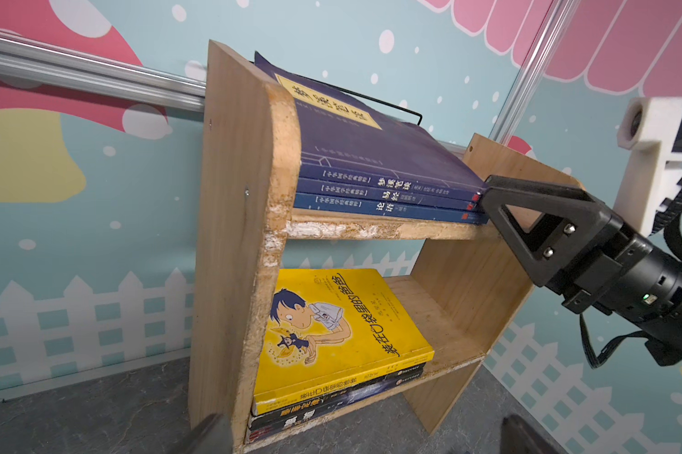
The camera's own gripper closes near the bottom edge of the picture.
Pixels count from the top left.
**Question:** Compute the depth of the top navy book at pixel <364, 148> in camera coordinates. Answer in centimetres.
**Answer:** Approximately 20.5 cm

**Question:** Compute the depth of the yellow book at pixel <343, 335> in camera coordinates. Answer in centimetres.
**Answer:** Approximately 33.0 cm

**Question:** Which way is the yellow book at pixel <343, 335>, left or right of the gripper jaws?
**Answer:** Left

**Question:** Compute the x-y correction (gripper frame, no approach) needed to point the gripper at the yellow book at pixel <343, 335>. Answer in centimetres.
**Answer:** Left by 1.7 cm, then down by 12.9 cm

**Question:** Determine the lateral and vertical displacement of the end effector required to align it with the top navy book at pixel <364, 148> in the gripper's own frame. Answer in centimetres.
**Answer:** Right by 0.4 cm, then up by 5.8 cm

